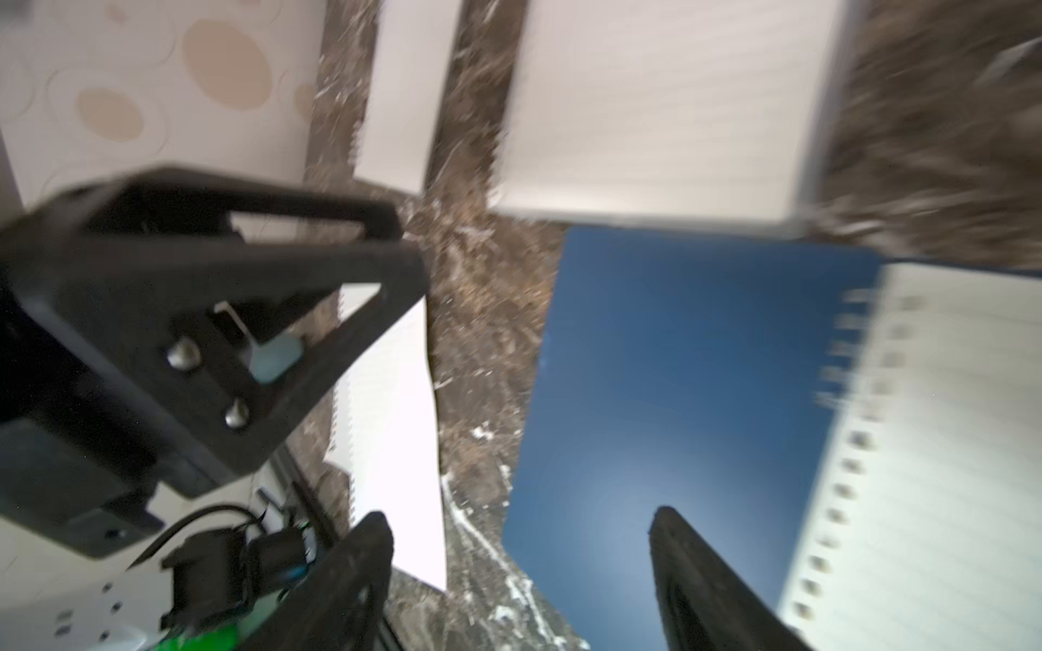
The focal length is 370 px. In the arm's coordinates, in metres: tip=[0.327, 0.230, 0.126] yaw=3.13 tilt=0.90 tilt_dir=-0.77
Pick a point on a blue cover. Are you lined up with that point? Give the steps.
Blue cover: pixel (674, 414)
Going straight down, the gripper lands at: (678, 453)
Error right in the picture ≈ -0.001 m
Error up in the picture ≈ 0.018 m
Picture right, in the arm's axes = (cos(yaw), sin(yaw)) = (cos(3.13), sin(3.13)) = (-1.000, 0.012)
Picture up, in the arm's axes = (-sin(yaw), cos(yaw)) = (-0.012, -1.000)
Move = error right · picture right + error up · picture up = -0.001 · (-1.000, 0.012) + 0.018 · (-0.012, -1.000) = (0.001, -0.018) m
Target = tip + move = (0.327, 0.230) + (0.001, -0.018) = (0.328, 0.212) m
Distance to move = √(0.001² + (-0.018)²) = 0.018 m
Lined up (within 0.02 m)? 0.018 < 0.02, so yes
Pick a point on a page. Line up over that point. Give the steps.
Page: pixel (917, 561)
Going straight down, the gripper lands at: (678, 453)
Error right in the picture ≈ 0.078 m
Error up in the picture ≈ -0.022 m
Picture right, in the arm's axes = (cos(yaw), sin(yaw)) = (cos(3.13), sin(3.13)) = (-1.000, 0.012)
Picture up, in the arm's axes = (-sin(yaw), cos(yaw)) = (-0.012, -1.000)
Move = error right · picture right + error up · picture up = 0.078 · (-1.000, 0.012) + (-0.022) · (-0.012, -1.000) = (-0.078, 0.023) m
Target = tip + move = (0.327, 0.230) + (-0.078, 0.023) = (0.249, 0.253) m
Distance to move = √((-0.078)² + 0.023²) = 0.081 m
Lined up before the move (within 0.02 m)? 0.081 ≥ 0.02, so no
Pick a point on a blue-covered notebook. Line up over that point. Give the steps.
Blue-covered notebook: pixel (798, 391)
Going straight down, the gripper lands at: (678, 453)
Error right in the picture ≈ 0.049 m
Error up in the picture ≈ 0.031 m
Picture right, in the arm's axes = (cos(yaw), sin(yaw)) = (cos(3.13), sin(3.13)) = (-1.000, 0.012)
Picture up, in the arm's axes = (-sin(yaw), cos(yaw)) = (-0.012, -1.000)
Move = error right · picture right + error up · picture up = 0.049 · (-1.000, 0.012) + 0.031 · (-0.012, -1.000) = (-0.049, -0.030) m
Target = tip + move = (0.327, 0.230) + (-0.049, -0.030) = (0.278, 0.200) m
Distance to move = √((-0.049)² + (-0.030)²) = 0.057 m
Lined up before the move (within 0.02 m)? 0.057 ≥ 0.02, so no
